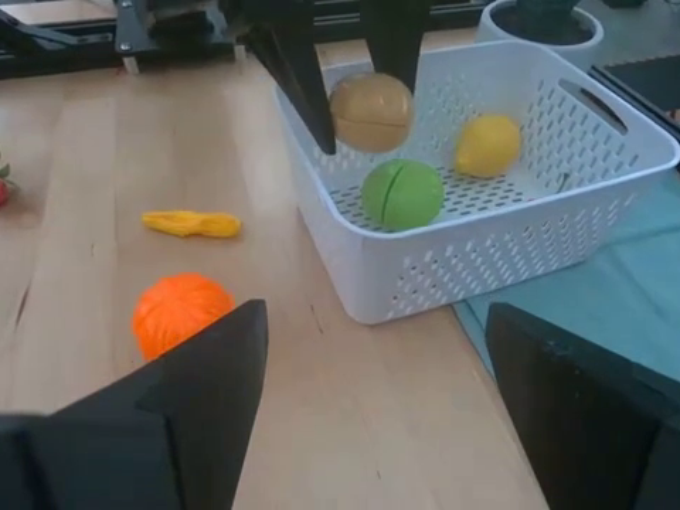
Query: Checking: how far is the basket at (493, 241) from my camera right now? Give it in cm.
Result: 22.7cm
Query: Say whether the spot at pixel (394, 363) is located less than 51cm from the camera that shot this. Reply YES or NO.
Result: YES
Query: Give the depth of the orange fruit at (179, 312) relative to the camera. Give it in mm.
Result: 227mm
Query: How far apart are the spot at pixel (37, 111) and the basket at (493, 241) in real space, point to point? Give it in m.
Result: 0.405m
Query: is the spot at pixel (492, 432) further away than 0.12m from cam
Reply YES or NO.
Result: YES
